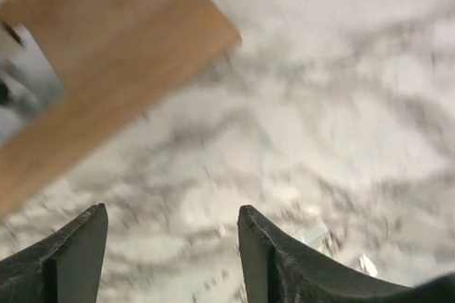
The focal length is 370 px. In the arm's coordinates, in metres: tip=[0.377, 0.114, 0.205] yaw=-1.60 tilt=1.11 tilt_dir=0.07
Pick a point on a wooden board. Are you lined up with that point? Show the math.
Wooden board: pixel (121, 21)
Going straight down, the gripper lands at: (225, 233)
Error right in the image ≈ -0.095 m
Error up in the image ≈ 0.218 m
Image right, in the arm's axes = (cos(yaw), sin(yaw)) = (cos(-1.60), sin(-1.60)) = (-0.029, -1.000)
Image up, in the arm's axes = (-sin(yaw), cos(yaw)) = (1.000, -0.029)
Move = error right × image right + error up × image up = -0.095 × (-0.029, -1.000) + 0.218 × (1.000, -0.029) = (0.221, 0.089) m
Target = tip + move = (0.377, 0.114) + (0.221, 0.089) = (0.598, 0.203) m
Distance to move = √(0.221² + 0.089²) = 0.238 m
Lined up (within 0.02 m)? 0.238 ≥ 0.02, so no
